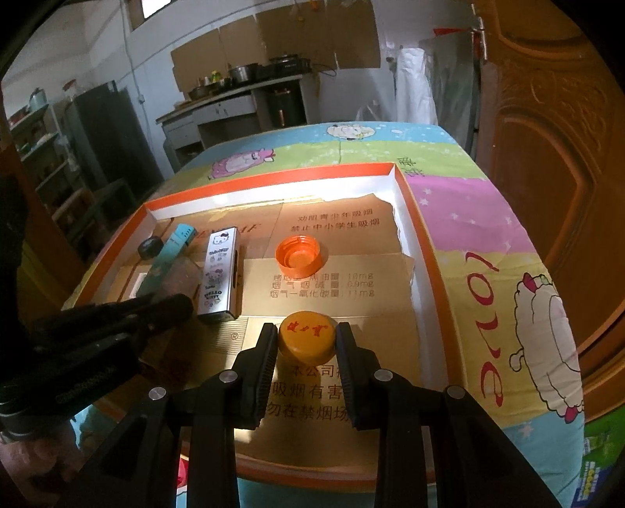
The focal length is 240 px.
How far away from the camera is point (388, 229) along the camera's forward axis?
0.176 m

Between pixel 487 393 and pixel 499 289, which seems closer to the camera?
pixel 487 393

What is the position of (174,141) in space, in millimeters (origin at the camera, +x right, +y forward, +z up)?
(-1085, 1542, 1022)

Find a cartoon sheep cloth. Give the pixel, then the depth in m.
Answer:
(508,274), 0.134 m

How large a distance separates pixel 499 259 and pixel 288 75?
152.1 centimetres

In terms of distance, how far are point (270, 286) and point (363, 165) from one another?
13.5 cm

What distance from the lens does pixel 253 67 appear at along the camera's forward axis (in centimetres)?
118.8

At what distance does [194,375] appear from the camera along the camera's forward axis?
0.415ft

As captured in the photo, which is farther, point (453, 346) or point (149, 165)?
point (149, 165)

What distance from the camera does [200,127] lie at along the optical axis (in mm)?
1439

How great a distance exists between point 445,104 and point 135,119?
2.940m

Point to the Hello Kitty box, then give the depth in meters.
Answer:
[218,278], 0.156 meters

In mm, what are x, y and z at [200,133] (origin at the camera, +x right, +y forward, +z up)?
(-799, 1473, 1007)

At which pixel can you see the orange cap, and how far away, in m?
(300, 258), 0.163 m

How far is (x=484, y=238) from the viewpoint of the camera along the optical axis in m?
0.161

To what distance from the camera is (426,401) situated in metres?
0.064

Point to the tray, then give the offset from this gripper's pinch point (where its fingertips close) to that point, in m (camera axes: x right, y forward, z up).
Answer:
[399,183], offset (0.076, 0.054, 0.107)

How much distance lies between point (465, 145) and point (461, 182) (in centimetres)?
94.4

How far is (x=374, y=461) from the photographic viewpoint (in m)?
0.082

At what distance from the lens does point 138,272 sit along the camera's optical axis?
7.80 inches
